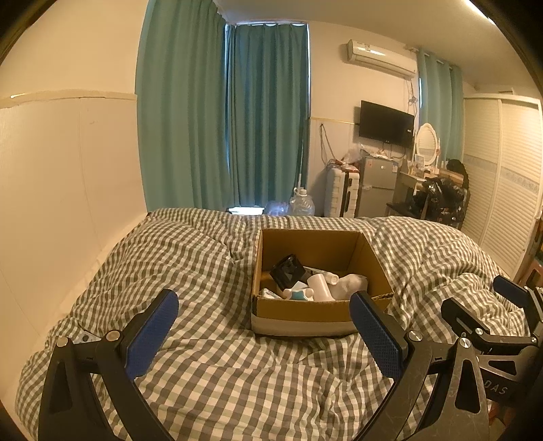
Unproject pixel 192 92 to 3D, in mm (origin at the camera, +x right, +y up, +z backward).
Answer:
(-523, 1032, -1231)

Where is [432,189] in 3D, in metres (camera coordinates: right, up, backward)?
(1.242, 0.314, -1.143)

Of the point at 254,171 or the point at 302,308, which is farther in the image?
the point at 254,171

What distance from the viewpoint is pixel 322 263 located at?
1.500ft

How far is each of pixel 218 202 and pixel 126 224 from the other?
1358 millimetres

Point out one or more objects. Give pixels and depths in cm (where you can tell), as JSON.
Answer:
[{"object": "open cardboard box", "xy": [305, 310], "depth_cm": 27.1}, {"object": "teal-capped tube", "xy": [298, 294], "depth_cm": 32.2}, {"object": "green-and-white checked duvet", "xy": [203, 356], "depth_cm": 20.9}, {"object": "white bottle", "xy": [320, 288], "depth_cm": 35.2}, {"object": "cream wall", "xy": [68, 187]}, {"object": "water jug", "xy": [300, 204]}]

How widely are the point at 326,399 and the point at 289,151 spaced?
2.363m

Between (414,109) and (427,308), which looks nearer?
(427,308)

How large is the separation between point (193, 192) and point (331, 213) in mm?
1333

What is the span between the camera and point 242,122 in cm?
215.6

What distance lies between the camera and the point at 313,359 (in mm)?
271

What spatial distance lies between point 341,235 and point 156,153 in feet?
3.417

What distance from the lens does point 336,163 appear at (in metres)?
2.019

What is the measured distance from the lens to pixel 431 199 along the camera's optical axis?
45.58 inches

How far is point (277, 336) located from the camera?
1.007 ft

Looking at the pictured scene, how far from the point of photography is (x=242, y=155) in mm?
2320

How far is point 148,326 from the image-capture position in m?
0.072

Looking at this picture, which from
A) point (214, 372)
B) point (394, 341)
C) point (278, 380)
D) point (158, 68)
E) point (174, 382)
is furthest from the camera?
point (158, 68)
